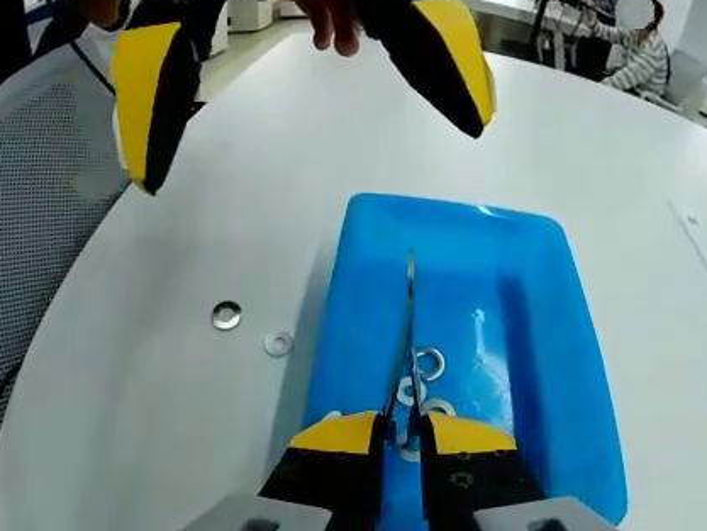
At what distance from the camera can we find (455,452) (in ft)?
0.26

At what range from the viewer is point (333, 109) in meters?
0.38

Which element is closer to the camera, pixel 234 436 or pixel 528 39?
pixel 234 436

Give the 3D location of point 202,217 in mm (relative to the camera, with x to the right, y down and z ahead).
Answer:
(-117, -35, 257)

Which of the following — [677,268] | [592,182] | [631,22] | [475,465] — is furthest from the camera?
[631,22]

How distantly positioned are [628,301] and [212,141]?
39.9 cm

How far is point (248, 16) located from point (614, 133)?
4070mm

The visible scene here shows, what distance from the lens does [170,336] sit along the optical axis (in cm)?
19.1

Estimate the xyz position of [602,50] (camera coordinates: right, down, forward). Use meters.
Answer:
(1.475, -1.336, 1.500)

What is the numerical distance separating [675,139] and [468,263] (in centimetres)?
60.4

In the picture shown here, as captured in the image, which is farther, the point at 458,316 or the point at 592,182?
the point at 592,182

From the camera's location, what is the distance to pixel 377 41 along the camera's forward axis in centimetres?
59.1

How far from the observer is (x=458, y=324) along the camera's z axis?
0.646 feet

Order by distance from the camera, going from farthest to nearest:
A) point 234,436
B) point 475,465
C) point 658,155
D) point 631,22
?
1. point 631,22
2. point 658,155
3. point 234,436
4. point 475,465

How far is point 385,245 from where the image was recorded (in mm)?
209

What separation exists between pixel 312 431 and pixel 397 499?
0.259ft

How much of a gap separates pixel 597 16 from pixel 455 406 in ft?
7.17

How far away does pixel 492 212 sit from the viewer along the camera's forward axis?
0.19 metres

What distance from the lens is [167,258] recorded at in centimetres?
23.0

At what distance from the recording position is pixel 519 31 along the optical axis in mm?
1974

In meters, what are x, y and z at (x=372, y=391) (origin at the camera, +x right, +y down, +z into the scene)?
(0.008, 0.063, 0.173)

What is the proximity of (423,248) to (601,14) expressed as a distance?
6.635ft

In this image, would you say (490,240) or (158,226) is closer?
(490,240)
